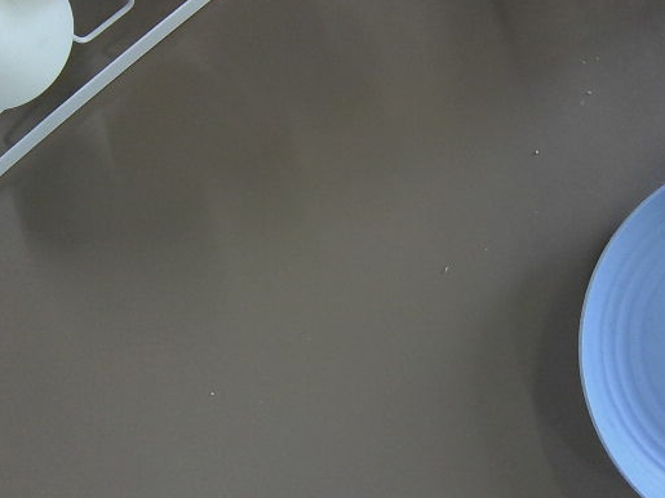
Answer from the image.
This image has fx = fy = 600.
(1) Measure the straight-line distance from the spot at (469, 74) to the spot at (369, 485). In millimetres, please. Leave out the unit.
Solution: 258
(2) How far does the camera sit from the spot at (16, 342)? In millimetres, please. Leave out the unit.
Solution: 387
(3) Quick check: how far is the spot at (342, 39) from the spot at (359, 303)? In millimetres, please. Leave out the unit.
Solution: 166
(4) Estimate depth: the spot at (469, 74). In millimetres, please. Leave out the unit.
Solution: 365
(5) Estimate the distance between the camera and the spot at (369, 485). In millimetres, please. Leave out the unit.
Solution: 364
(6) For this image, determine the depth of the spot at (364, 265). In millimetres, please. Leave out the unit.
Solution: 368
